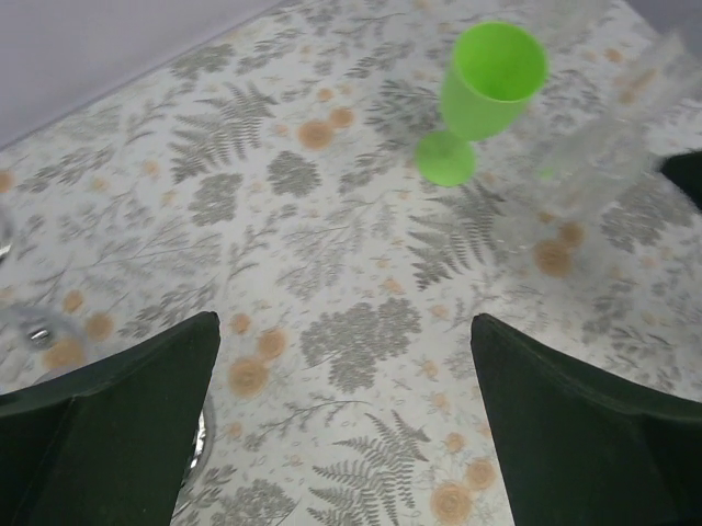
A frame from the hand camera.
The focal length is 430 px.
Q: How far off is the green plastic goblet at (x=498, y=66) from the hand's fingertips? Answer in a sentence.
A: The fingertips are 35.7 centimeters from the green plastic goblet.
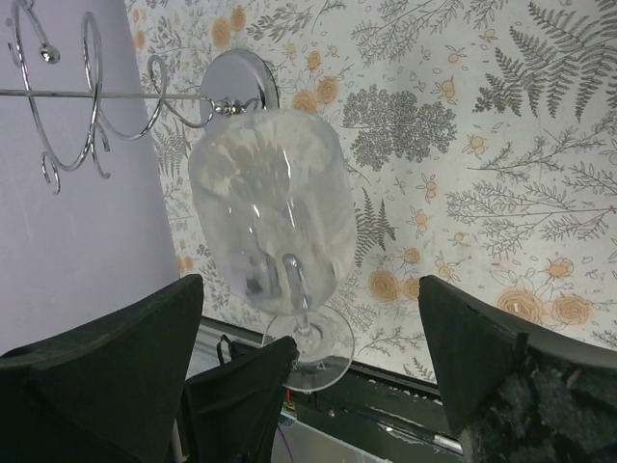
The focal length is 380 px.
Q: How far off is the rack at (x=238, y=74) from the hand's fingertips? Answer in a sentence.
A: The fingertips are 42.7 centimeters from the rack.
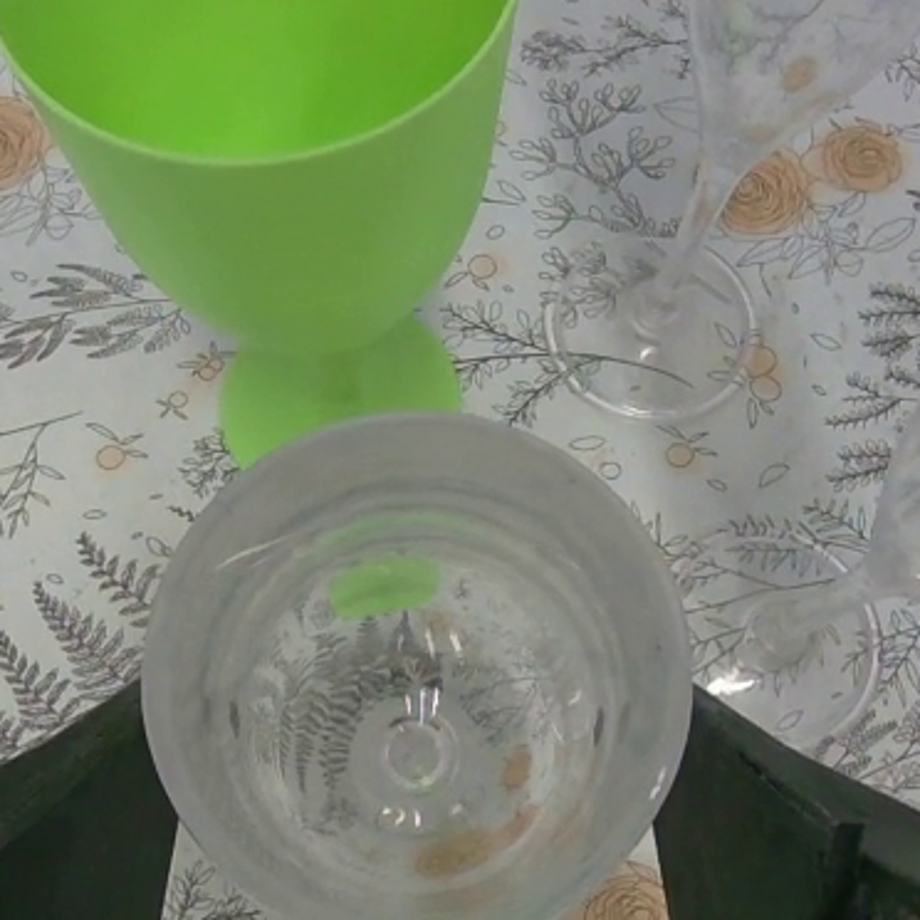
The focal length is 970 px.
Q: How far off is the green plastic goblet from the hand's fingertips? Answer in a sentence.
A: The fingertips are 14.3 centimeters from the green plastic goblet.
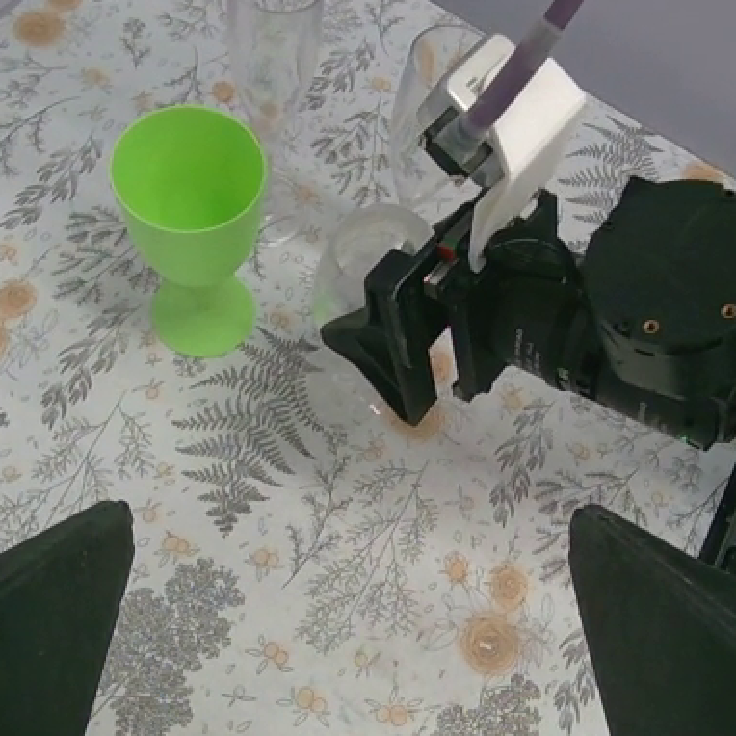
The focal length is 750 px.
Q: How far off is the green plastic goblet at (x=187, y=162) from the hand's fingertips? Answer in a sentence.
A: The fingertips are 35.8 centimeters from the green plastic goblet.
